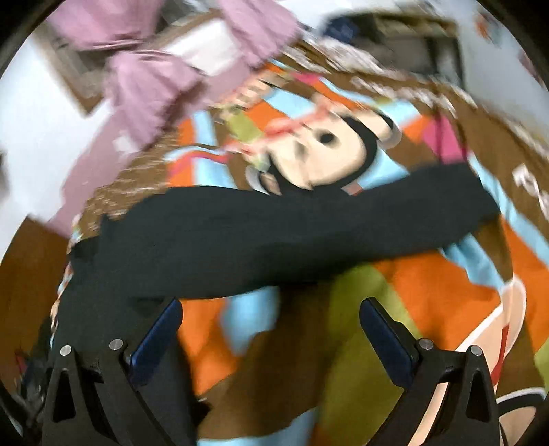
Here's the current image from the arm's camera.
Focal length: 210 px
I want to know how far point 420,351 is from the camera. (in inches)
2.3 in.

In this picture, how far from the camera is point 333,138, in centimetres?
33.4 cm.

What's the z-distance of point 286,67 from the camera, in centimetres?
66.3 cm.

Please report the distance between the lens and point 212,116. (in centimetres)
69.9 cm.

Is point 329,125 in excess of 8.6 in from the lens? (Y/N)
Y.

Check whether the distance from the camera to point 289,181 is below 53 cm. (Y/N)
Y.

